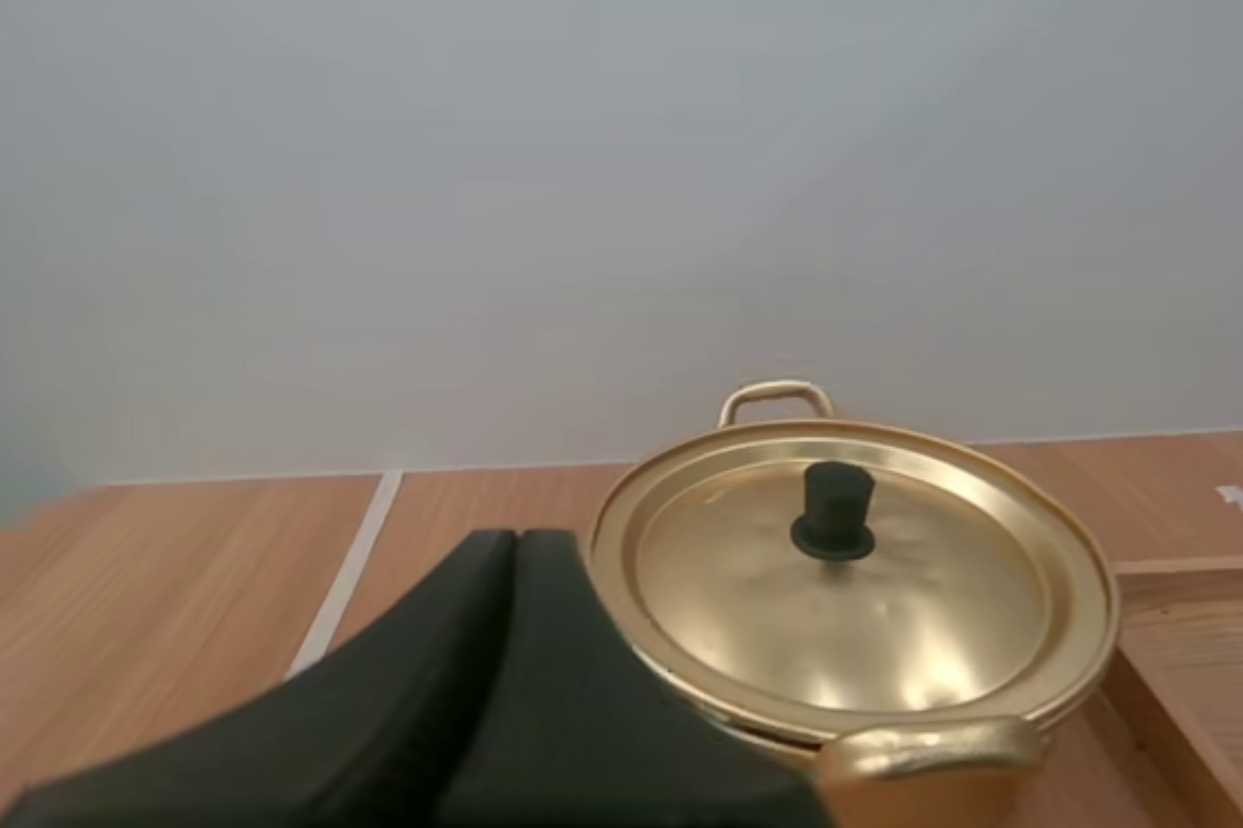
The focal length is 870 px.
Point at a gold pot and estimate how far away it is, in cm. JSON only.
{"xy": [871, 602], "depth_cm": 26.3}
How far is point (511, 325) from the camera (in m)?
0.48
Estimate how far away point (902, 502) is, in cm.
31.6
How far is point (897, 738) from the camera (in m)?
0.19
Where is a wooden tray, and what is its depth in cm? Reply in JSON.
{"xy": [1206, 684], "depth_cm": 31.0}
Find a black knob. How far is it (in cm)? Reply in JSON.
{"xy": [831, 531], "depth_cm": 28.1}
